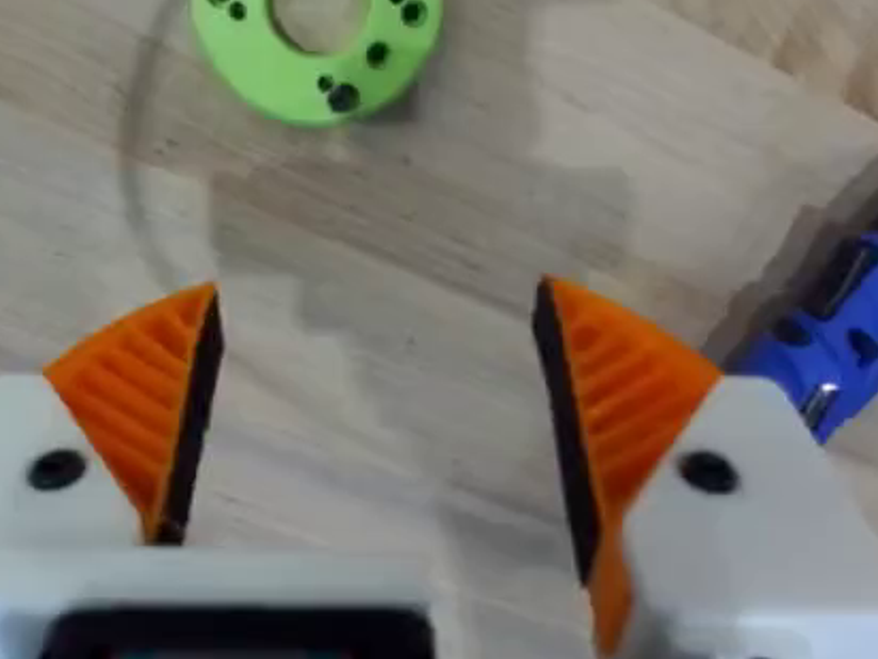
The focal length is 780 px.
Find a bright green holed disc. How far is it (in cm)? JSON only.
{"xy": [314, 90], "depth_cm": 28.7}
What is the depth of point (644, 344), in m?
0.178
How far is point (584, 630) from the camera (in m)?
0.412
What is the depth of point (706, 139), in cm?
32.0
